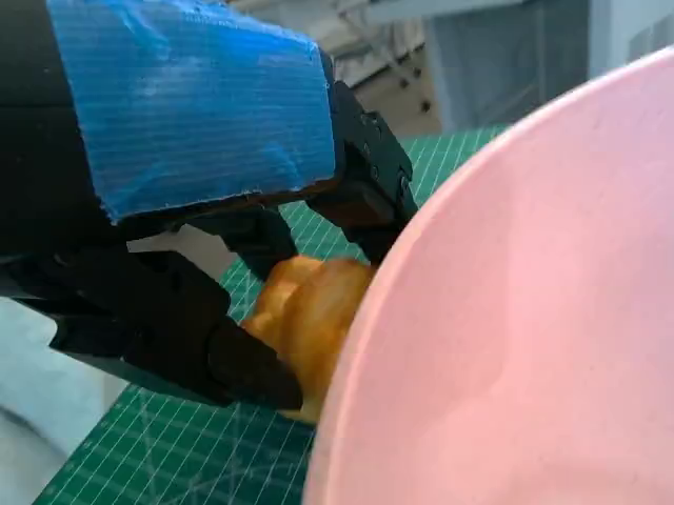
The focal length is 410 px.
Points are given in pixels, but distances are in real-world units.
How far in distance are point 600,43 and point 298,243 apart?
4.150ft

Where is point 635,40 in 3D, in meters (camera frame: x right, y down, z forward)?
(0.829, -0.594, 1.132)

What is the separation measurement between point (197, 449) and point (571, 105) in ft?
0.547

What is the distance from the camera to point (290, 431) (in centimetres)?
15.4

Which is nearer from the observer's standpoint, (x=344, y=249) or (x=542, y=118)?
(x=542, y=118)

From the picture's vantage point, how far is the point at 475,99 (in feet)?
5.319

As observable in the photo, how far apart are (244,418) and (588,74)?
1.429 metres

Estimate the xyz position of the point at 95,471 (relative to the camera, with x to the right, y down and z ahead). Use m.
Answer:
(-0.098, 0.089, 0.167)

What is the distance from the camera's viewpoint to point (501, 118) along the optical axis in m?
1.575

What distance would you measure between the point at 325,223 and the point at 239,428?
14.0cm

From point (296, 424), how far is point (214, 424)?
37 mm

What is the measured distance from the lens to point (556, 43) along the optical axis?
1245mm

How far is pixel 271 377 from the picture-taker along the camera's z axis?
0.114m

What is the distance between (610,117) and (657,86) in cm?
1.2

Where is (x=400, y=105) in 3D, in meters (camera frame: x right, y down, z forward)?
(0.380, -0.873, 2.404)

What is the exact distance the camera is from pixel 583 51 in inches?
46.63

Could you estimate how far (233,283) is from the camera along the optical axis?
0.246m

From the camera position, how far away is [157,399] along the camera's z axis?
0.188 metres

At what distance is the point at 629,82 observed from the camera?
0.084m
